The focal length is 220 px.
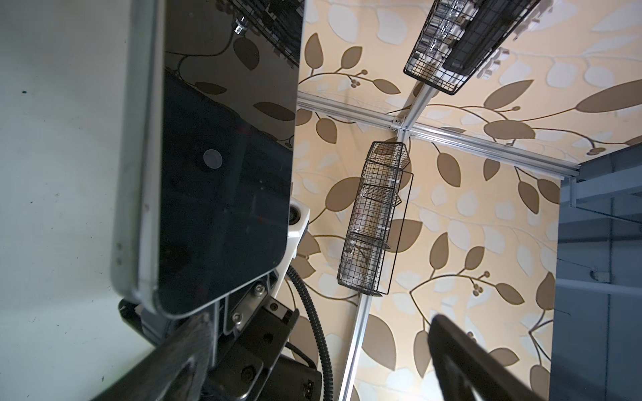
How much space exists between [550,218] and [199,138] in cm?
98.5

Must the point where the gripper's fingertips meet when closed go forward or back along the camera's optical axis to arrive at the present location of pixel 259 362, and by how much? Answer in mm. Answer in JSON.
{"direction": "forward", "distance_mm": 40}

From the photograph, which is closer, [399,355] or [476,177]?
[399,355]

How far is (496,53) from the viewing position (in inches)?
11.84

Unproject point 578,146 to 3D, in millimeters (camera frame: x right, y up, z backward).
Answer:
(720, 140, -621)

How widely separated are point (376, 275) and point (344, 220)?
0.593ft

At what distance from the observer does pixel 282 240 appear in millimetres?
115

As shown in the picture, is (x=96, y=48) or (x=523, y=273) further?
(x=523, y=273)

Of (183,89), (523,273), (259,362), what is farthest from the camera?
(523,273)

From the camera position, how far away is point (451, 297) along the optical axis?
64.8 centimetres

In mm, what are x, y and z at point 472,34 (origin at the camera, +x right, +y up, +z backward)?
(191, 194, -279)

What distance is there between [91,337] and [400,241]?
671mm

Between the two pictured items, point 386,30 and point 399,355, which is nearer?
point 386,30

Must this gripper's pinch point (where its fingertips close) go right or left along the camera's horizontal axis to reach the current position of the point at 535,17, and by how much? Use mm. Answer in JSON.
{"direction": "right", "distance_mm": 236}

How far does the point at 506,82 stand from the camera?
0.52m

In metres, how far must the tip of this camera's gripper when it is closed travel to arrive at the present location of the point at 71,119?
0.29

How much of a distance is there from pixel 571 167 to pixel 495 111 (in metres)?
0.35

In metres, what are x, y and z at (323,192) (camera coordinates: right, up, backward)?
(0.011, 0.024, -0.732)

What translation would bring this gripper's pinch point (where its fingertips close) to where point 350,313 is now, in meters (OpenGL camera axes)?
(0.089, -0.257, -0.555)

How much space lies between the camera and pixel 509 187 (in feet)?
2.35

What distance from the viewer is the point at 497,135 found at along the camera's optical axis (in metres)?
0.68

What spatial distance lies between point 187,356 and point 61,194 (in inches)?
10.12

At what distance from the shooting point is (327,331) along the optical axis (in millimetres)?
641

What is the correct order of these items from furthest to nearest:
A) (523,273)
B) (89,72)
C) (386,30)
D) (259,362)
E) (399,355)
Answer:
(523,273)
(399,355)
(386,30)
(89,72)
(259,362)

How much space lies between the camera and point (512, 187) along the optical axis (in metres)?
0.72

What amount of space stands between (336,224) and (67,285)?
569 mm

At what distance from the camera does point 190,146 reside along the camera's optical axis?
67 millimetres
